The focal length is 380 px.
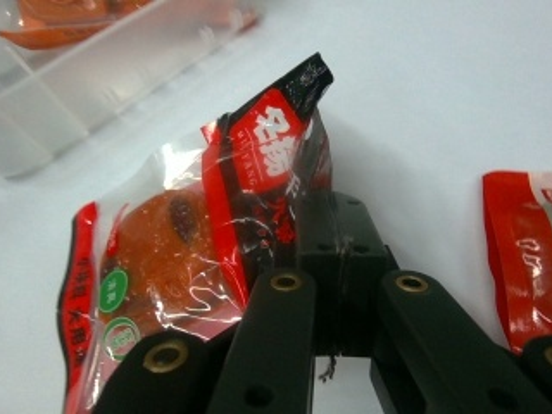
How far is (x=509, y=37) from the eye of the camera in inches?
8.74

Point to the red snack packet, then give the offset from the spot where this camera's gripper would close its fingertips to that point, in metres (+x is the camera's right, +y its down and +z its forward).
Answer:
(183, 250), offset (-0.044, 0.008, 0.015)

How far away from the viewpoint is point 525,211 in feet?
0.480

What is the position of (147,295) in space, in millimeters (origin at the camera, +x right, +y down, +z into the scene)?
(-42, 29, 125)

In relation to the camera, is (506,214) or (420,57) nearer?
(506,214)

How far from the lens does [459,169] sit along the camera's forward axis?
17.8 centimetres

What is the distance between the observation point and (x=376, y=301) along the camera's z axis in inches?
3.18

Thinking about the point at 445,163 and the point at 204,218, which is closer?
the point at 204,218

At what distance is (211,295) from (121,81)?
0.172 meters

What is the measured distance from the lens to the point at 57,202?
0.702 ft

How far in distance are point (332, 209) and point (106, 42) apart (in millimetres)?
170

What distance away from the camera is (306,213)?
0.106 m

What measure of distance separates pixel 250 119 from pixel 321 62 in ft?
0.128

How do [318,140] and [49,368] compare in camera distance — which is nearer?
[318,140]

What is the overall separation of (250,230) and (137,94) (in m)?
0.169

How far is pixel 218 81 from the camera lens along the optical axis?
0.247m

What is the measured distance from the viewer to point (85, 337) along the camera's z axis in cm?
14.9

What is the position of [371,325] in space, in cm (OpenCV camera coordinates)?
(2.1, 2.6, 8.3)
